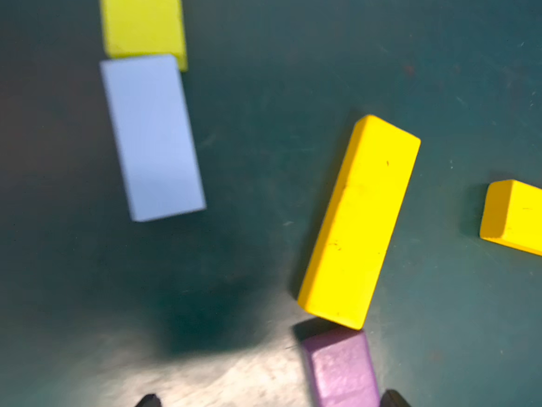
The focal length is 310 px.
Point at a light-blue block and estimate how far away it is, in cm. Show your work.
Position in the image: (143, 81)
Edges: (116, 142), (190, 127)
Size in pixels = √((190 - 116)² + (142 - 127)²) = 76 px
True size ≈ 2.9 cm
Distance = focal length × true size / size in pixels = 310 × 2.9 / 76 = 11.8 cm
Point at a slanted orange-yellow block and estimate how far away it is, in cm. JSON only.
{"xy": [534, 220], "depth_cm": 16.0}
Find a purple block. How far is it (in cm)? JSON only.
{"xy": [345, 383], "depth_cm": 14.3}
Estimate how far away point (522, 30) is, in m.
0.174
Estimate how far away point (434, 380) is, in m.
0.167
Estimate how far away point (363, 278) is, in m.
0.145
